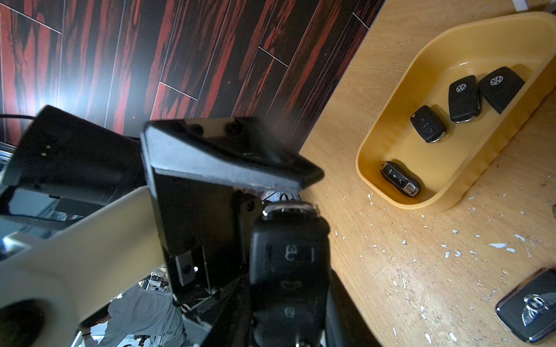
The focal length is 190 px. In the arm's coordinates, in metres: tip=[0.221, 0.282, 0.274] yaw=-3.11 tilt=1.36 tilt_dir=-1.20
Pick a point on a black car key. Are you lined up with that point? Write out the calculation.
Black car key: at (289, 258)
Spot straight below the gripper: (497, 321)
Offset right in the picture ≈ 0.025 m (measured parallel to the ground, though from here the point appears left of the landing spot)
Offset up in the picture ≈ 0.002 m
Picture right, in the arm's axes = (cos(yaw), sin(yaw)) = (cos(-3.11), sin(-3.11)) = (-1.000, -0.032)
Picture up, in the arm's axes = (-sin(yaw), cos(yaw)) = (0.032, -1.000)
Move = offset right × picture right + offset up × picture up = 0.025 × (-1.000, -0.032) + 0.002 × (0.032, -1.000) = (-0.025, -0.003) m
Target = tip + move = (0.221, 0.282) + (-0.025, -0.003) = (0.196, 0.279) m
Length of the move = √((-0.025)² + (-0.003)²) = 0.025 m
Lined up (within 0.02 m)? 0.025 ≥ 0.02, so no
